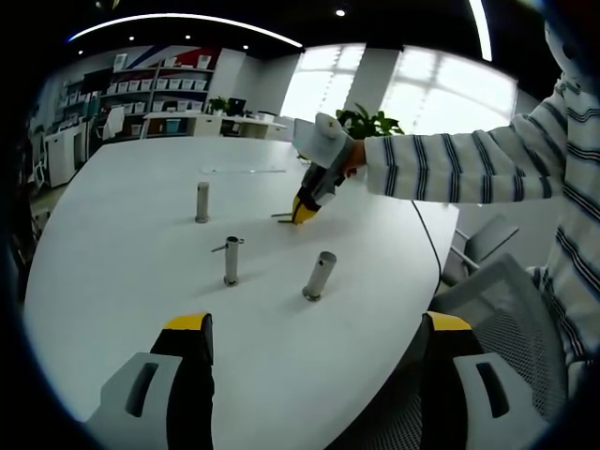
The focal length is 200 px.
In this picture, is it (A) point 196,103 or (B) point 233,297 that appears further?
(A) point 196,103

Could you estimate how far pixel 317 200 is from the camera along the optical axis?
0.33m

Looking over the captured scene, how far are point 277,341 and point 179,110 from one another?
16.928 ft

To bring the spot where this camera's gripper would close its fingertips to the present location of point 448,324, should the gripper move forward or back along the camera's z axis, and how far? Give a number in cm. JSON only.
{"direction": "back", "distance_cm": 3.7}

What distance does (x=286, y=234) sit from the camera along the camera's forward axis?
1.120 ft

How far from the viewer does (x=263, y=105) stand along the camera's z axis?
4.09 m

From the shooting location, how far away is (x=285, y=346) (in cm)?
17.4

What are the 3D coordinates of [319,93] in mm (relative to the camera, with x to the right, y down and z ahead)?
(98, -2487, 3014)

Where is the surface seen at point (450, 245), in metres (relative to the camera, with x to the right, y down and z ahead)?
(0.478, 0.055, 0.577)

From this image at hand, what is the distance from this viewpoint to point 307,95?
319.1 cm

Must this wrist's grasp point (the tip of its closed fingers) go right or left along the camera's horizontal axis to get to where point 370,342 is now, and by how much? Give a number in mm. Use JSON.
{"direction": "right", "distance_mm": 64}

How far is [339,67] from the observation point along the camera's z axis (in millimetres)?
2604

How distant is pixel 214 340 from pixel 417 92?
2951 millimetres

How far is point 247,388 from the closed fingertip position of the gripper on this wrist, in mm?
100

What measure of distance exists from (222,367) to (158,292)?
11.1 centimetres

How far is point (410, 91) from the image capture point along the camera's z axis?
6.377 ft

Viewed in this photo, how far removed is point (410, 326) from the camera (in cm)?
23.7

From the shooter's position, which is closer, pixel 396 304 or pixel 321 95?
pixel 396 304

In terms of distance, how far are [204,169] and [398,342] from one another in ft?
1.95

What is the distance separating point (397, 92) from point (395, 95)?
0.176 feet

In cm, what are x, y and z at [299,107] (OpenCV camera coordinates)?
(-28.1, -240.6, 338.1)

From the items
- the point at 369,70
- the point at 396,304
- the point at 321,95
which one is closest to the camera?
the point at 396,304

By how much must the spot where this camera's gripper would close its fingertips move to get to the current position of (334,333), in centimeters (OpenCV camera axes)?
(2.0, 5.9, 8.8)

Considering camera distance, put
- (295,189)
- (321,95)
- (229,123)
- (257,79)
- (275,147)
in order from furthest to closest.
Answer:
1. (257,79)
2. (229,123)
3. (321,95)
4. (275,147)
5. (295,189)

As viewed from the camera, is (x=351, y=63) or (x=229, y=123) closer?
(x=351, y=63)

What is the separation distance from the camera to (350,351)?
188 millimetres

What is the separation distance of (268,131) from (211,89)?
254.4 centimetres
